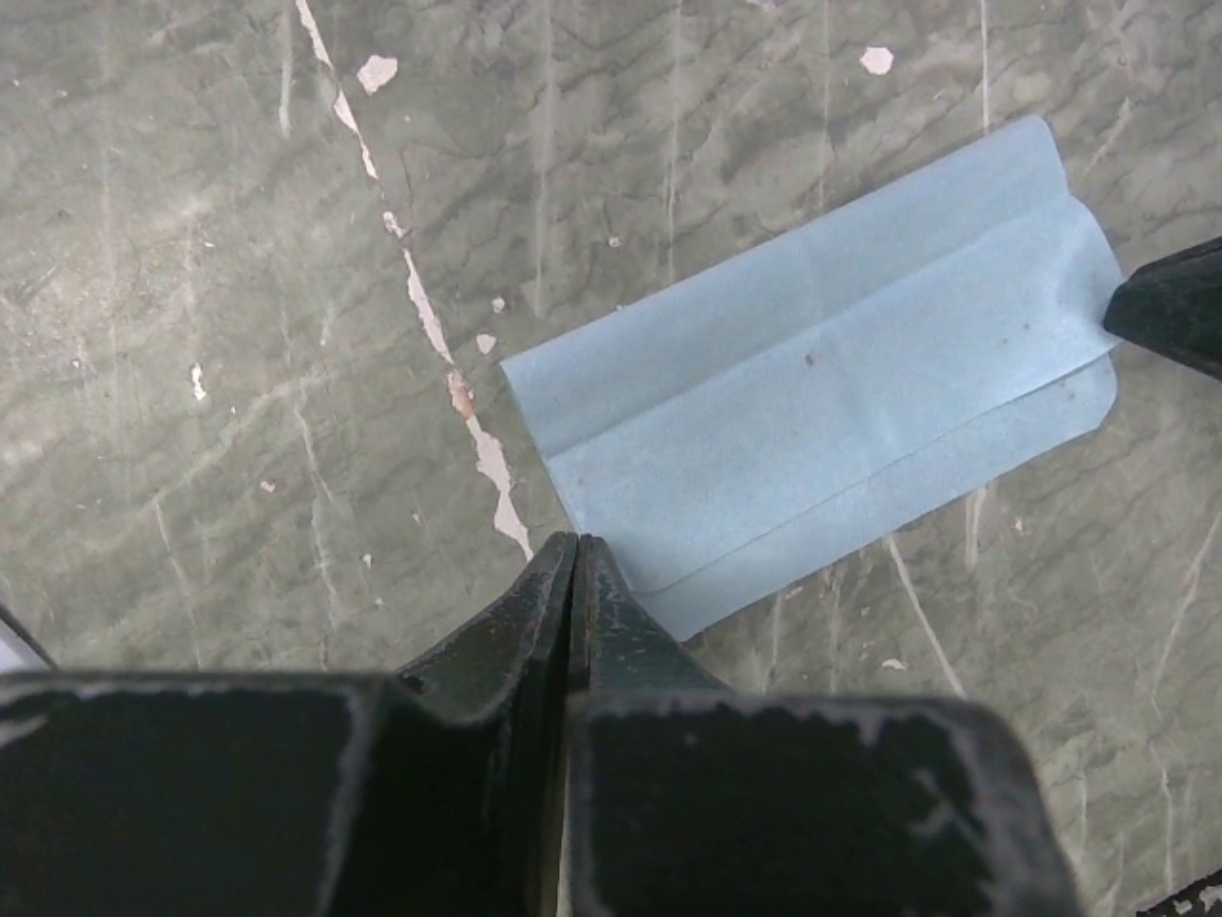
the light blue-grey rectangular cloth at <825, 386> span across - 73 mm
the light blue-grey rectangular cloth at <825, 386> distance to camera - 172 mm
